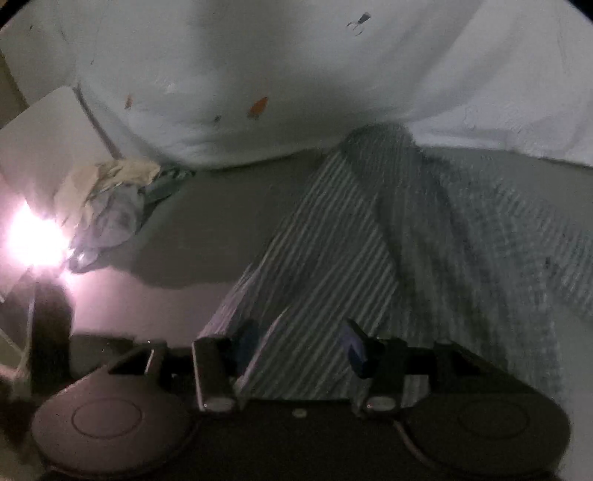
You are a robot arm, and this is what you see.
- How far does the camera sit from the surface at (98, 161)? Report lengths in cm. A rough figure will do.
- 71 cm
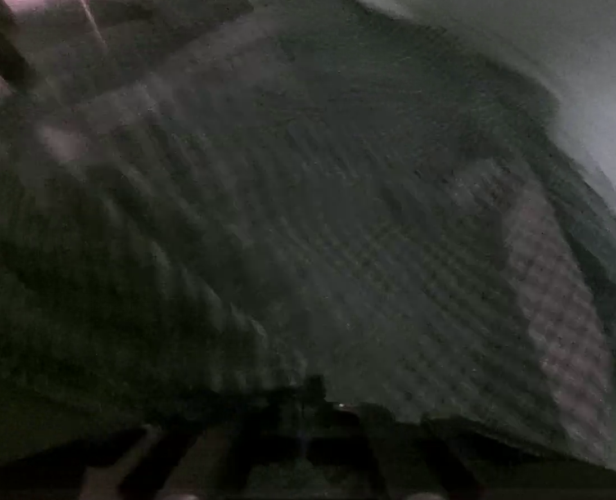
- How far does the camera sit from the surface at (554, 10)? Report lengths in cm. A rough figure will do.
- 41 cm
